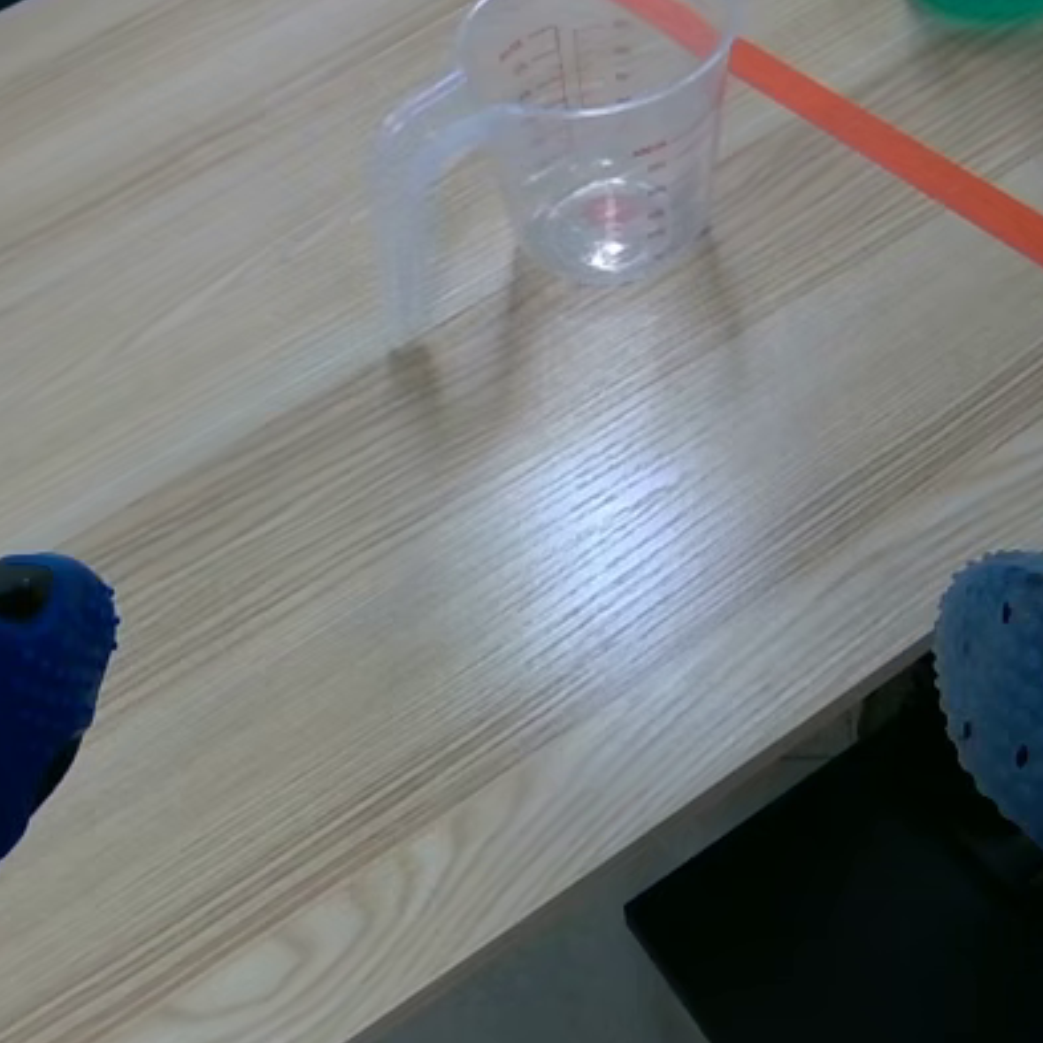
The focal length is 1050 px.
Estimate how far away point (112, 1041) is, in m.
0.278
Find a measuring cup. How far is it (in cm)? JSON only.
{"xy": [556, 88], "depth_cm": 39.0}
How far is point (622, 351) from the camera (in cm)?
37.5
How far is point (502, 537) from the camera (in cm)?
34.2
